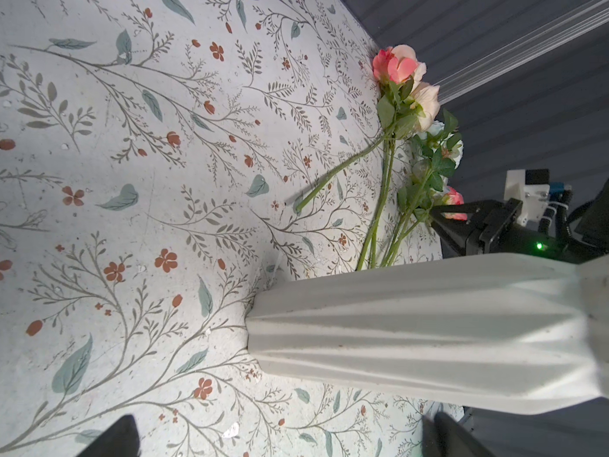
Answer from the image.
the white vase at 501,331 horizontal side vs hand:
right
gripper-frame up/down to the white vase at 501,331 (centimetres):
0.2 up
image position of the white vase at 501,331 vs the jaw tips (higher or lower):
higher
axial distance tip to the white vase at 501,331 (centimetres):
4.3
